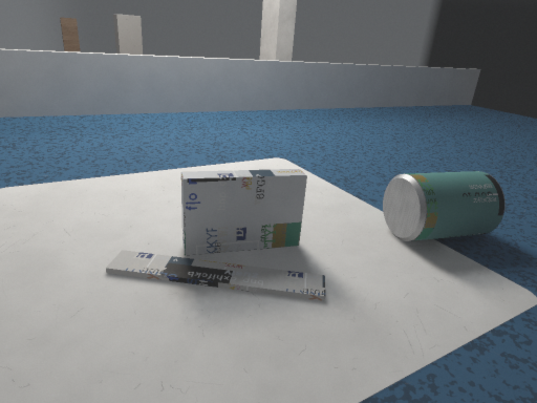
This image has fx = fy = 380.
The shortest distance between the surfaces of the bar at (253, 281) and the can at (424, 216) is 11.9 cm.
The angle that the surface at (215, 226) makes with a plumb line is 0°.
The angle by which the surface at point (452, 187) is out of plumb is 57°.
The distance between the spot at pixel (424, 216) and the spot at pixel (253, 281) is 18.8 cm.
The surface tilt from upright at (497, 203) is 25°.
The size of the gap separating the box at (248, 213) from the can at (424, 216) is 11.5 cm.
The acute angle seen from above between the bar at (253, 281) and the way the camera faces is 85°.
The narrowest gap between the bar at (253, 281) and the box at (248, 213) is 1.0 cm.
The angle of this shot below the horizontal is 24°.
